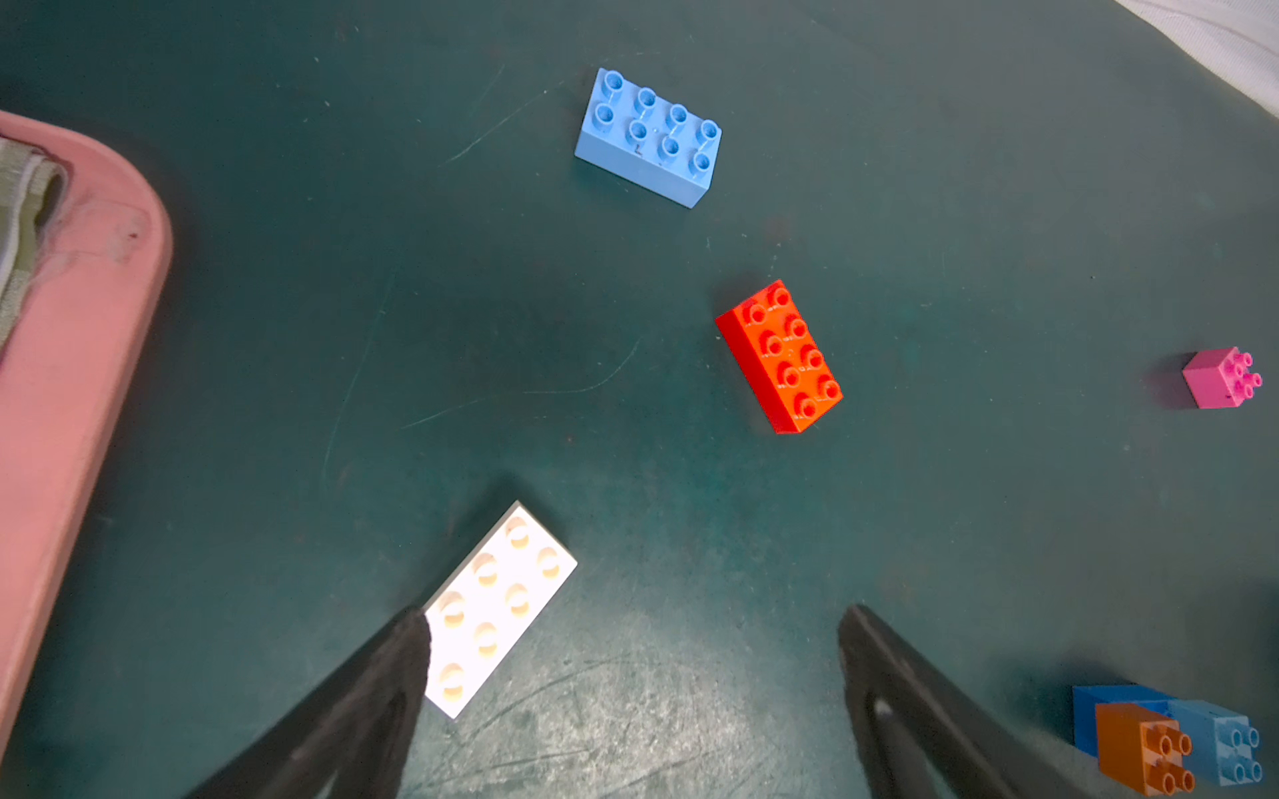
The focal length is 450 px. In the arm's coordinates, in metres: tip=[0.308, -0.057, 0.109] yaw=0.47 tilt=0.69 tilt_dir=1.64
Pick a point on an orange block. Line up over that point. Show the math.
Orange block: pixel (1141, 748)
Going straight down, the gripper lands at: (571, 565)
Gap right in the image ≈ 0.282 m
Gap up in the image ≈ -0.097 m
Image right, in the arm's axes = (cos(yaw), sin(yaw)) = (cos(0.47), sin(0.47)) = (0.892, 0.453)
Image up, in the arm's axes = (-sin(yaw), cos(yaw)) = (-0.453, 0.892)
Move = gap right × image right + gap up × image up = 0.282 × (0.892, 0.453) + (-0.097) × (-0.453, 0.892) = (0.295, 0.041) m
Target = tip + move = (0.308, -0.057) + (0.295, 0.041) = (0.603, -0.016) m
Distance to move = √(0.295² + 0.041²) = 0.298 m
Lined up to begin with (within 0.02 m)? 0.298 ≥ 0.02, so no
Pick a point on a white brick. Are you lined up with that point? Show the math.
White brick: pixel (497, 608)
Going straight down, the gripper lands at: (571, 565)
Gap right in the image ≈ -0.026 m
Gap up in the image ≈ -0.012 m
Image right, in the arm's axes = (cos(yaw), sin(yaw)) = (cos(0.47), sin(0.47)) = (0.892, 0.453)
Image up, in the arm's axes = (-sin(yaw), cos(yaw)) = (-0.453, 0.892)
Move = gap right × image right + gap up × image up = -0.026 × (0.892, 0.453) + (-0.012) × (-0.453, 0.892) = (-0.018, -0.022) m
Target = tip + move = (0.308, -0.057) + (-0.018, -0.022) = (0.290, -0.079) m
Distance to move = √((-0.018)² + (-0.022)²) = 0.028 m
Lined up (within 0.02 m)? 0.028 ≥ 0.02, so no
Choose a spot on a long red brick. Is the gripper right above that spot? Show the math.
Long red brick: pixel (779, 355)
Going straight down, the gripper lands at: (571, 565)
Gap right in the image ≈ 0.094 m
Gap up in the image ≈ 0.081 m
Image right, in the arm's axes = (cos(yaw), sin(yaw)) = (cos(0.47), sin(0.47)) = (0.892, 0.453)
Image up, in the arm's axes = (-sin(yaw), cos(yaw)) = (-0.453, 0.892)
Move = gap right × image right + gap up × image up = 0.094 × (0.892, 0.453) + 0.081 × (-0.453, 0.892) = (0.047, 0.115) m
Target = tip + move = (0.308, -0.057) + (0.047, 0.115) = (0.355, 0.058) m
Distance to move = √(0.047² + 0.115²) = 0.124 m
Lined up (within 0.02 m)? 0.124 ≥ 0.02, so no
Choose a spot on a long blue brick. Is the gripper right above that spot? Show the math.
Long blue brick: pixel (647, 138)
Going straight down, the gripper lands at: (571, 565)
Gap right in the image ≈ 0.030 m
Gap up in the image ≈ 0.170 m
Image right, in the arm's axes = (cos(yaw), sin(yaw)) = (cos(0.47), sin(0.47)) = (0.892, 0.453)
Image up, in the arm's axes = (-sin(yaw), cos(yaw)) = (-0.453, 0.892)
Move = gap right × image right + gap up × image up = 0.030 × (0.892, 0.453) + 0.170 × (-0.453, 0.892) = (-0.050, 0.165) m
Target = tip + move = (0.308, -0.057) + (-0.050, 0.165) = (0.258, 0.108) m
Distance to move = √((-0.050)² + 0.165²) = 0.172 m
Lined up (within 0.02 m)? 0.172 ≥ 0.02, so no
